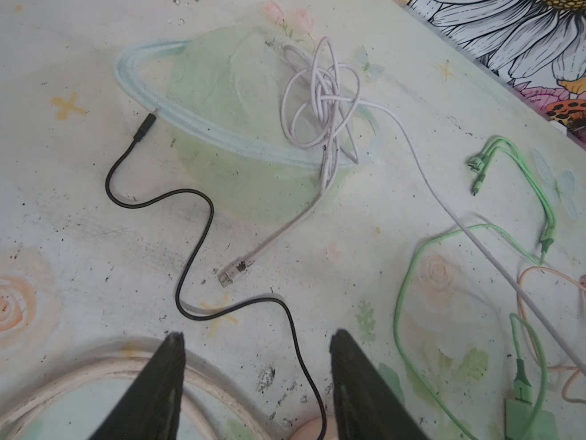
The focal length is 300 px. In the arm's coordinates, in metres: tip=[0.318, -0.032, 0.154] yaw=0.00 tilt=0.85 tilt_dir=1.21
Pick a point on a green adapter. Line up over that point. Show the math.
Green adapter: at (540, 438)
Spot straight below the gripper: (186, 316)
Error right in the picture ~ 0.340 m
Error up in the picture ~ -0.115 m
Picture right, in the arm's axes = (cos(yaw), sin(yaw)) = (cos(0.00), sin(0.00)) = (1.000, 0.000)
Picture up, in the arm's axes = (-sin(yaw), cos(yaw)) = (0.000, 1.000)
Move = error right * picture right + error up * picture up = 0.340 * (1.000, 0.000) + (-0.115) * (0.000, 1.000) = (0.340, -0.115) m
Target = tip + move = (0.318, -0.032) + (0.340, -0.115) = (0.658, -0.147) m
Distance to move = sqrt(0.340**2 + (-0.115)**2) = 0.359 m
Lined up before moving (within 0.02 m)? 0.359 >= 0.02, so no
